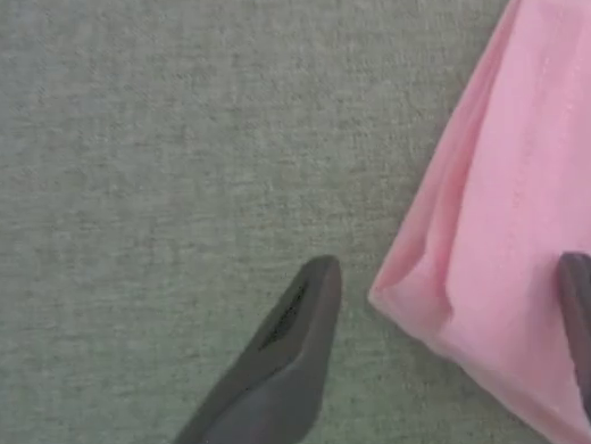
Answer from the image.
> What distance separates pixel (274,245) from the camera? Tell me briefly.
11.9 centimeters, roughly.
> Give me the depth of pixel (534,333). Tell me briefly.
Roughly 10.2 centimeters.
> Camera distance of pixel (496,414)? Tell me briefly.
Approximately 10.4 centimeters.
